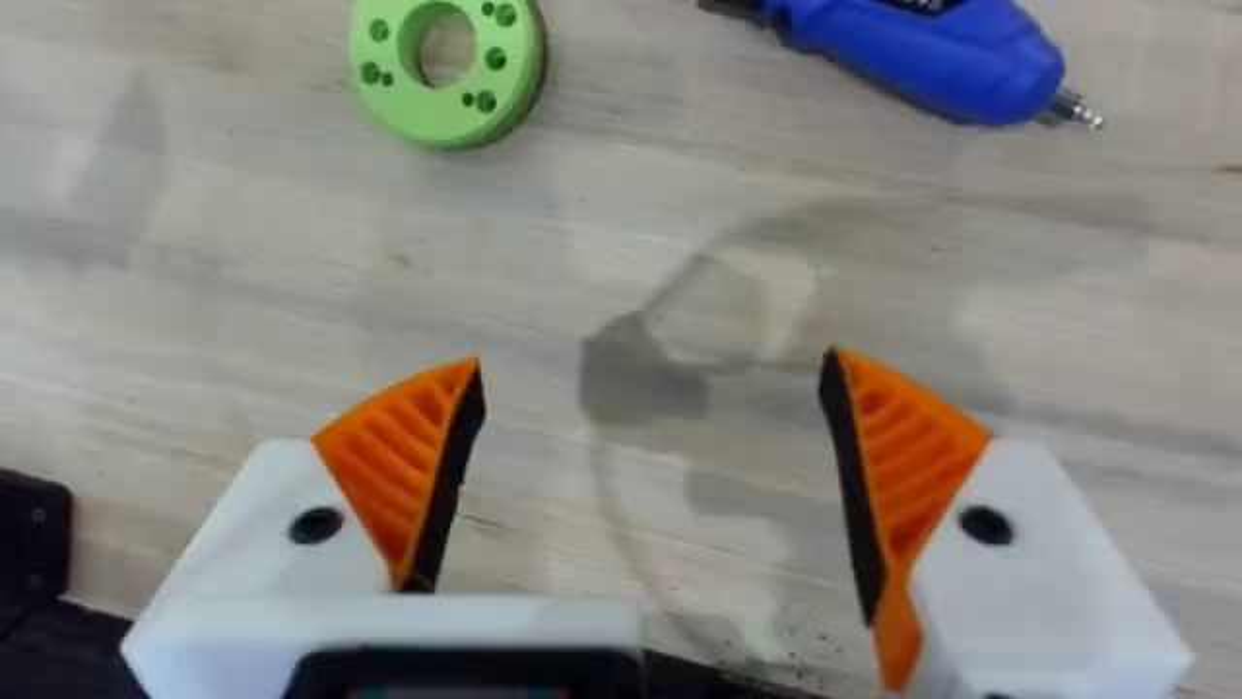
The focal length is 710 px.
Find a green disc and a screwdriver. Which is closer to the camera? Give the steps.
Green disc: at (458, 115), depth: about 32.3 cm
Screwdriver: at (959, 55), depth: about 27.0 cm
Depths: 27.0 < 32.3
Answer: screwdriver
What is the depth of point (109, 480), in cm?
40.3
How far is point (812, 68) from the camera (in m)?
0.315
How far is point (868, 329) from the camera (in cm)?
32.4
